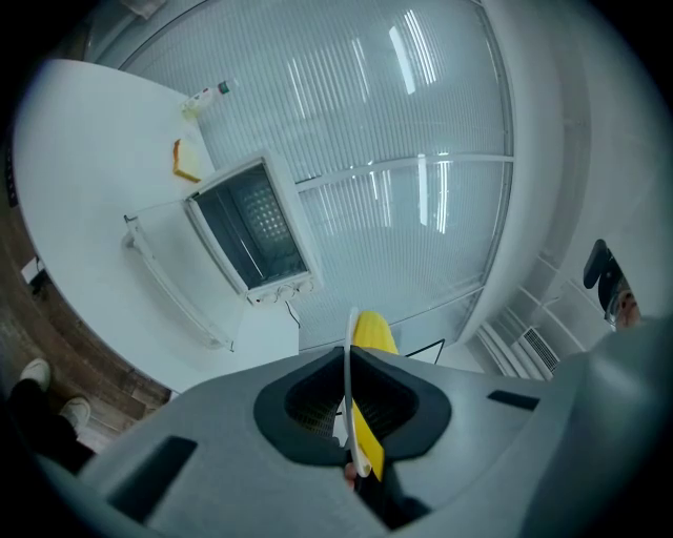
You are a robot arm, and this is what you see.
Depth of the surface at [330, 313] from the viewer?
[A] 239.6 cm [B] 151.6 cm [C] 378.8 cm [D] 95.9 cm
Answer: D
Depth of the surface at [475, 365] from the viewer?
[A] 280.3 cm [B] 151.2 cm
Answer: B
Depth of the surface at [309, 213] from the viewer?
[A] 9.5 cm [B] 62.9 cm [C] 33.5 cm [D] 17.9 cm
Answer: B
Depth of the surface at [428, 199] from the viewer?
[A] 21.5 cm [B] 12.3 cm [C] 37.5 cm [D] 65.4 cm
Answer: D
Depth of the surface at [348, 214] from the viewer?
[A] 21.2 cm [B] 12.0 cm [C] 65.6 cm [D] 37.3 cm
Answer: C
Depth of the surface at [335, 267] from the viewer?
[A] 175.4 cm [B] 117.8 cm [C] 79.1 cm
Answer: C
